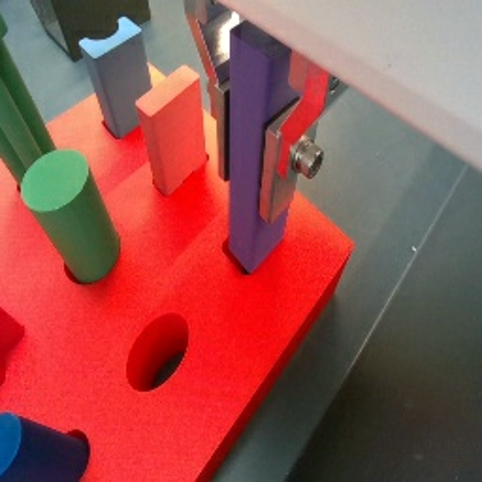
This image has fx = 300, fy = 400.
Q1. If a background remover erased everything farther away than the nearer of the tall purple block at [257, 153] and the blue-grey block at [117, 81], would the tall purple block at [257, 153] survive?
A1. yes

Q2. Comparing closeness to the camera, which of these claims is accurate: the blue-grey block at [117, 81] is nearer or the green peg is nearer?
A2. the green peg is nearer

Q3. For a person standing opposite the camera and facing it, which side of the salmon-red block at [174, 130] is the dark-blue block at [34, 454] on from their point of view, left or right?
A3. right

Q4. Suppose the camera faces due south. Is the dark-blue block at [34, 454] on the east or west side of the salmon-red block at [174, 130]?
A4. east

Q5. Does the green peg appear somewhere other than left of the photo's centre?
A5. no

